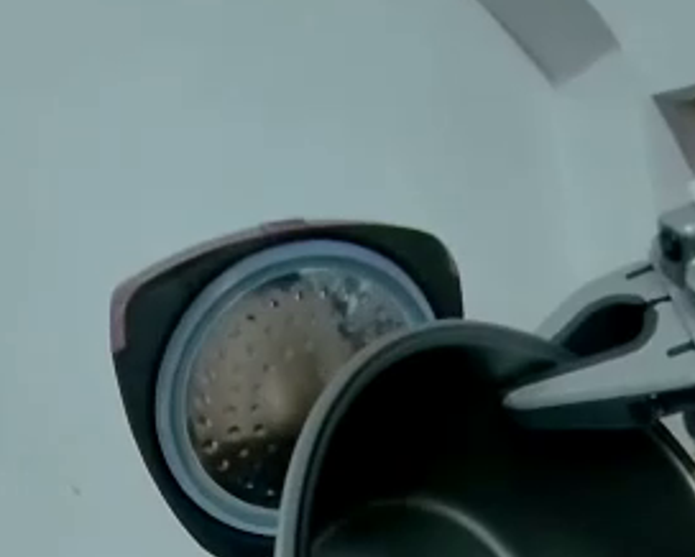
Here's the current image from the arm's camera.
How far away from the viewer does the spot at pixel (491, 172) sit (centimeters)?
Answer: Roughly 60.1 cm
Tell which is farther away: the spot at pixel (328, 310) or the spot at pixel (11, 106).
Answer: The spot at pixel (11, 106)
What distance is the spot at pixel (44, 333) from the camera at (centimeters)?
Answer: Roughly 34.0 cm
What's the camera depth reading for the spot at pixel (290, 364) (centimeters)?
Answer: Roughly 26.6 cm
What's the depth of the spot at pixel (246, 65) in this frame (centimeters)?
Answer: Roughly 45.6 cm
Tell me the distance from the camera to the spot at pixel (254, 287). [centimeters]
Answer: Roughly 24.8 cm
